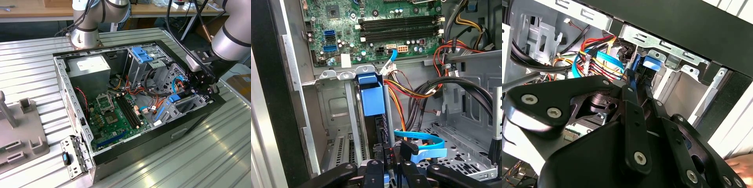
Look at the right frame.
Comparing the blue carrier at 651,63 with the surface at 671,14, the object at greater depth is the blue carrier at 651,63.
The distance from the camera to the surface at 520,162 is 372mm.
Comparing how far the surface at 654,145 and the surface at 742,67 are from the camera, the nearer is the surface at 654,145.
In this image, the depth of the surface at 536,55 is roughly 261mm.
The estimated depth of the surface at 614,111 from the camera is 116mm.
